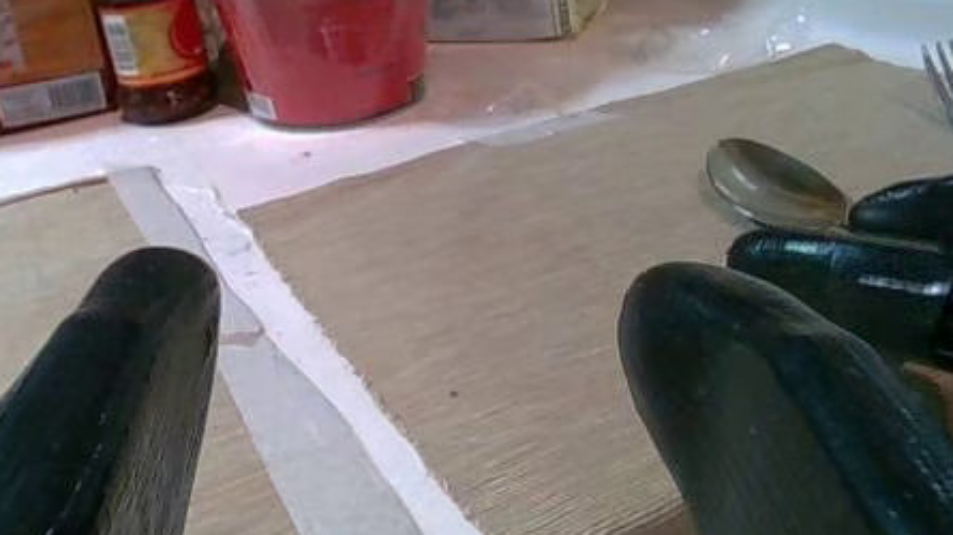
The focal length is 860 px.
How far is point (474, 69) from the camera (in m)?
0.53
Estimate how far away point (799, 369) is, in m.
0.07
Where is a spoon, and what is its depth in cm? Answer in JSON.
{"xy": [763, 182], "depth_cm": 31.7}
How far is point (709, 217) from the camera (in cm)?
32.4
